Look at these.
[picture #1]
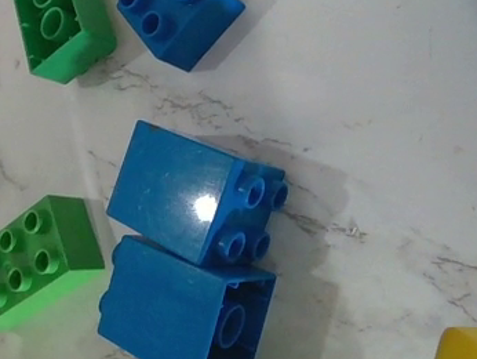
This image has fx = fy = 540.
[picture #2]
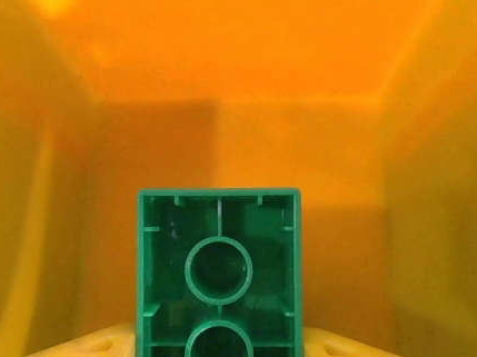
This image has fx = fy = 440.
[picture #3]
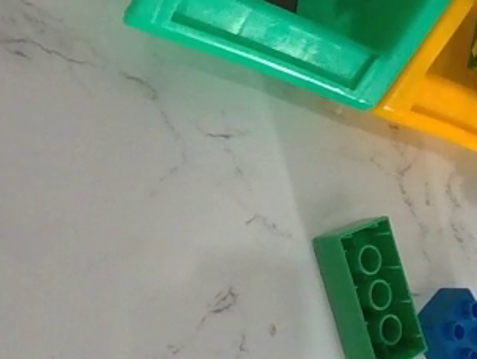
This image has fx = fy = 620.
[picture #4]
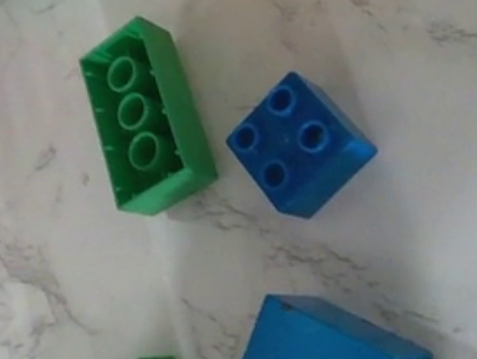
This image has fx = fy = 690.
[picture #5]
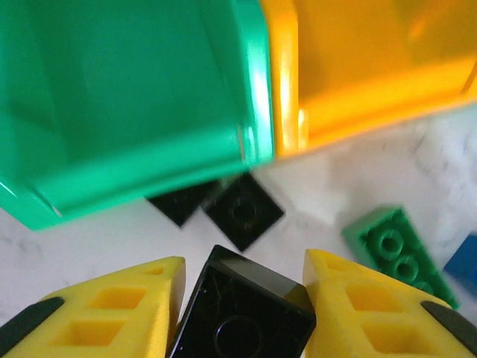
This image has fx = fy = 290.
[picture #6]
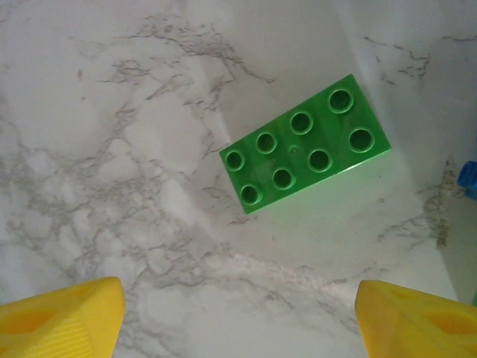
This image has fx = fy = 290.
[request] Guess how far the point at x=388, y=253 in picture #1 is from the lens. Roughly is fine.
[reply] 6 in.
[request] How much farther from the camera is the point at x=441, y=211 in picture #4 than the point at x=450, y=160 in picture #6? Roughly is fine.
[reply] 4 in.
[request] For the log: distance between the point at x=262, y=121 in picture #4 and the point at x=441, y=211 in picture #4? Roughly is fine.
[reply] 2 in.
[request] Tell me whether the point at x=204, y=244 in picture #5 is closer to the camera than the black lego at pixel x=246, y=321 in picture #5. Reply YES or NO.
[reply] NO.
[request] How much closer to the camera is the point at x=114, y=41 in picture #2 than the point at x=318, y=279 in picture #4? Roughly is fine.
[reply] 4 in.
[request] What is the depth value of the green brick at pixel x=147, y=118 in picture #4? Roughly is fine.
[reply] 9 in.
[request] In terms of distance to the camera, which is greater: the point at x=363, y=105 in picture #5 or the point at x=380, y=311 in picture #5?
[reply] The point at x=363, y=105 in picture #5.
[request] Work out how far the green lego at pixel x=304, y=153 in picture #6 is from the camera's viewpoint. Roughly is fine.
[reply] 4 in.
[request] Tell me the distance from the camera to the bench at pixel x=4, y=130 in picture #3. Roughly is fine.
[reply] 9 in.
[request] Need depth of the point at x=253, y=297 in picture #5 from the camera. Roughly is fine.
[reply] 3 in.
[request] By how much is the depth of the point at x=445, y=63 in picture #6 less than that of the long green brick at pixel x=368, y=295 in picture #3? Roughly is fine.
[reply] 7 in.
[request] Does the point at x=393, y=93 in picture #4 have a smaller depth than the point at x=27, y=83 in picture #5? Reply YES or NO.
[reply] NO.
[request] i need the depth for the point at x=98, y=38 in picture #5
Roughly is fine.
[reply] 7 in.
